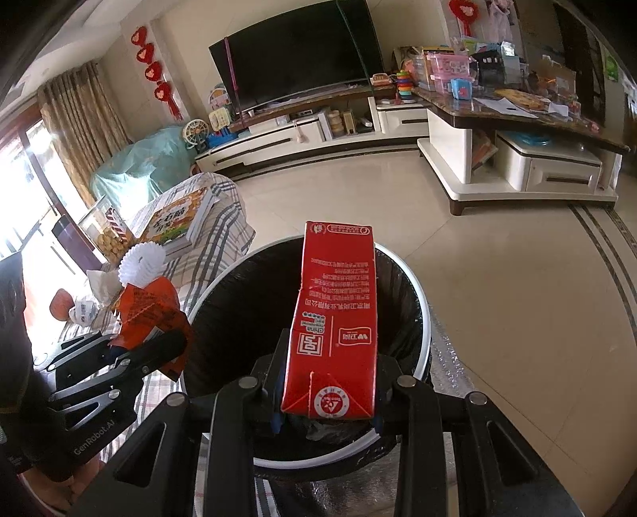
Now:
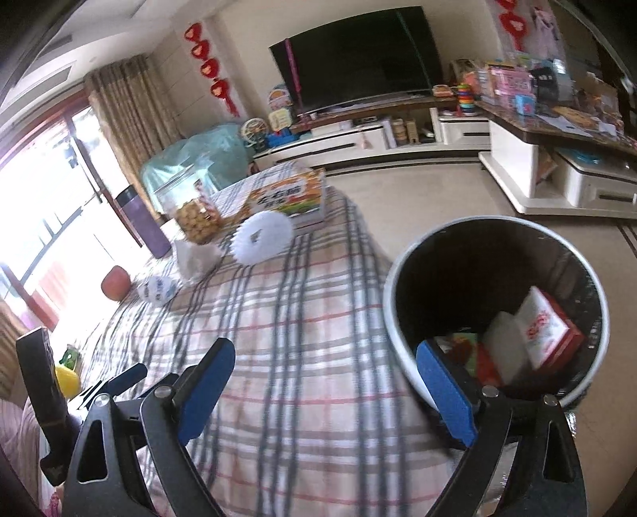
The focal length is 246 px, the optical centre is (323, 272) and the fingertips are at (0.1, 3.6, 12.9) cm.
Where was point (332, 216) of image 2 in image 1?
[201, 237]
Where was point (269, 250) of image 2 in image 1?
[149, 276]
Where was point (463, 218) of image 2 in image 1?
[280, 240]
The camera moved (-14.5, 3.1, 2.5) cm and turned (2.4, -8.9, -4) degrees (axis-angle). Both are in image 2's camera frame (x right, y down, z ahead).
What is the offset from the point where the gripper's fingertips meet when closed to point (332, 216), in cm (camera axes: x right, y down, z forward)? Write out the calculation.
In image 1: (201, 237)
Lens distortion: too large to triangulate
Depth by eye: about 34.6 cm
Right of the camera: about 1.3 cm
Down from the camera: about -8.1 cm
From the fingertips = (right, down, depth) - fingertips = (1.3, -8.1, 34.6) - (0.1, 3.6, 12.9) = (1.2, -11.7, 21.7) cm
Is that point where the fingertips would close? no
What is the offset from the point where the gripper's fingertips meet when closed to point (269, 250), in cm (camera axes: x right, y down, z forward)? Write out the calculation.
In image 1: (149, 276)
Lens distortion: too large to triangulate
Depth by eye: about 29.5 cm
Right of the camera: about -6.7 cm
Down from the camera: about -2.6 cm
From the fingertips = (right, down, depth) - fingertips = (-6.7, -2.6, 29.5) - (0.1, 3.6, 12.9) = (-6.8, -6.2, 16.6) cm
Is that point where the fingertips would close? no
